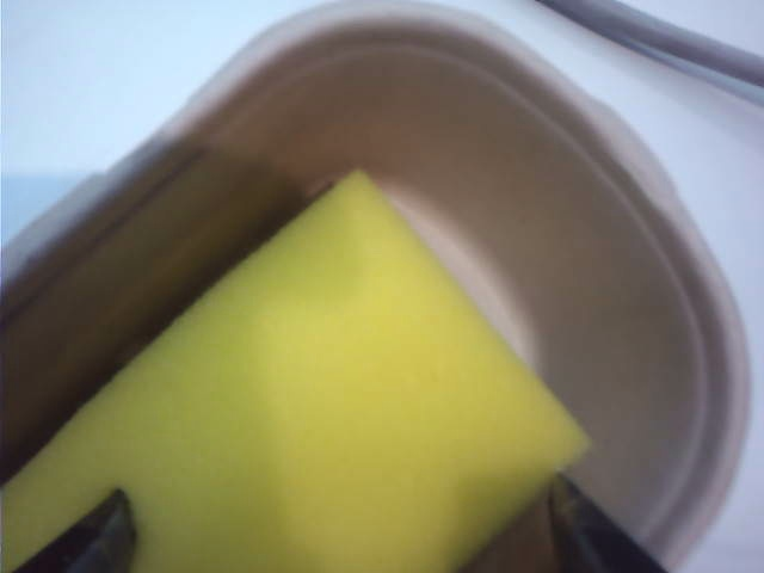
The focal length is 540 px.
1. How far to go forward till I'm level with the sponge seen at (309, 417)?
10 millimetres
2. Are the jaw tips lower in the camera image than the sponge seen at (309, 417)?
yes
